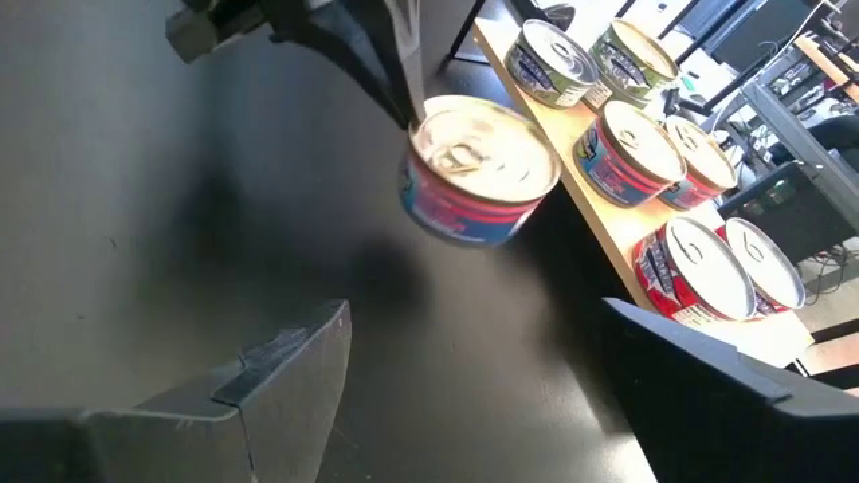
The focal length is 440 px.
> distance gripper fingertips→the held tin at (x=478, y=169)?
Roughly 12.9 centimetres.
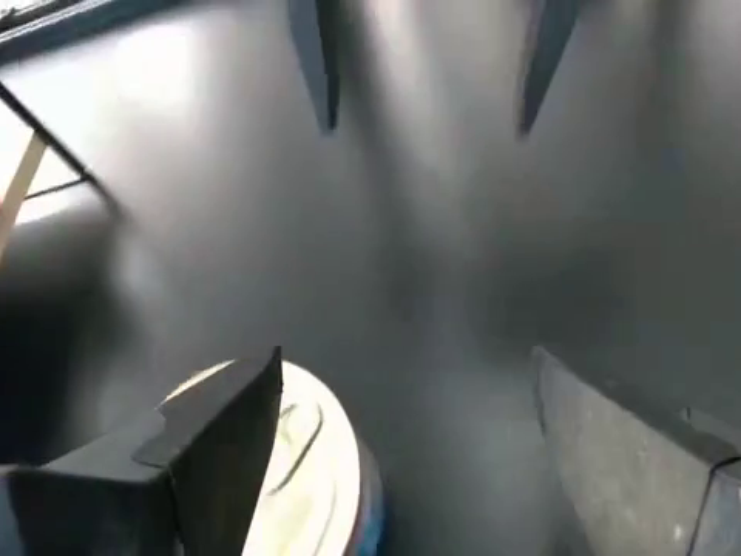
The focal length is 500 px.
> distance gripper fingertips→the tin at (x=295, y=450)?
Roughly 5.9 centimetres.
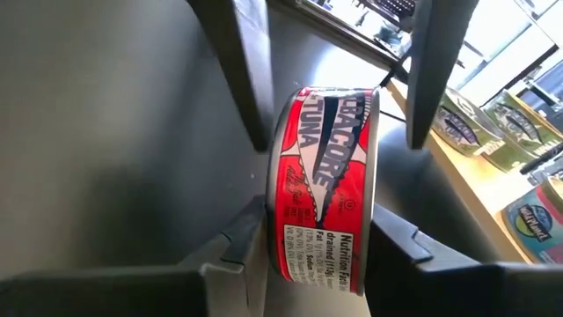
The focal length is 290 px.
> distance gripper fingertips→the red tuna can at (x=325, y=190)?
Roughly 2.7 centimetres.
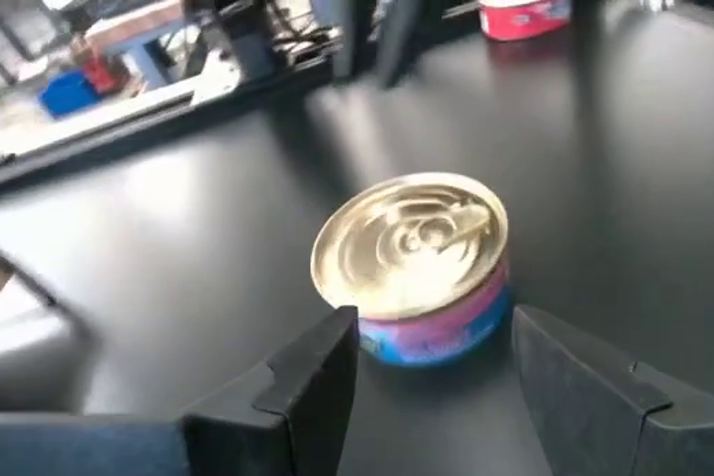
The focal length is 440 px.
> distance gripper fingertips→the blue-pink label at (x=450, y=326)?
Roughly 5.7 centimetres.
